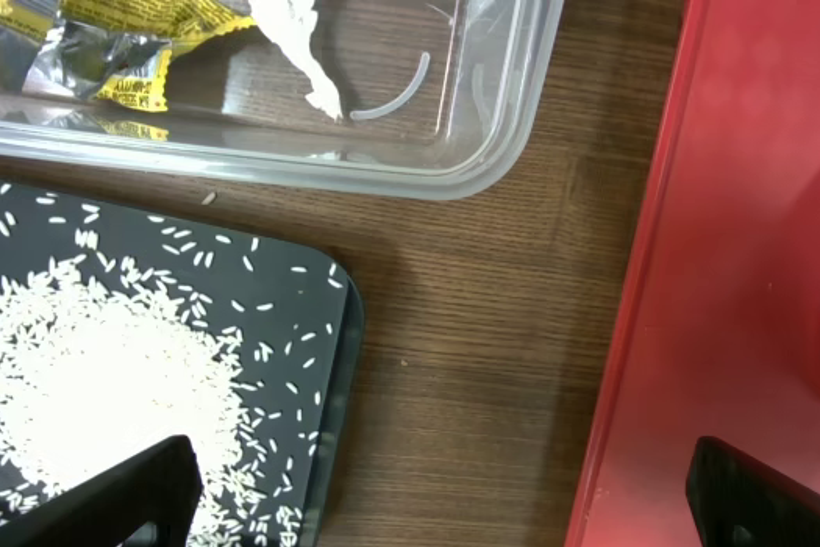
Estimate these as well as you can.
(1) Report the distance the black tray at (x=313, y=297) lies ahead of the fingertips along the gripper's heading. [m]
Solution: 0.118
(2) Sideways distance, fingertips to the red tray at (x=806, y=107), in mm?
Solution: right: 152
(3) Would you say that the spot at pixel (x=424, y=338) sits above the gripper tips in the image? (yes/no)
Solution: yes
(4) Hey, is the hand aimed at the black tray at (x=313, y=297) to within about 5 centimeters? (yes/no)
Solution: no
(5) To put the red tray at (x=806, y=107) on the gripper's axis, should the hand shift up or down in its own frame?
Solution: up
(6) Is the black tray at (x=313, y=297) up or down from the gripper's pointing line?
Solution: down
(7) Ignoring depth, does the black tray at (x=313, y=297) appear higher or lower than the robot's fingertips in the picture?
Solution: higher
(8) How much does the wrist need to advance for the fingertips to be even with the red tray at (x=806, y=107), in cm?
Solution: 15.3
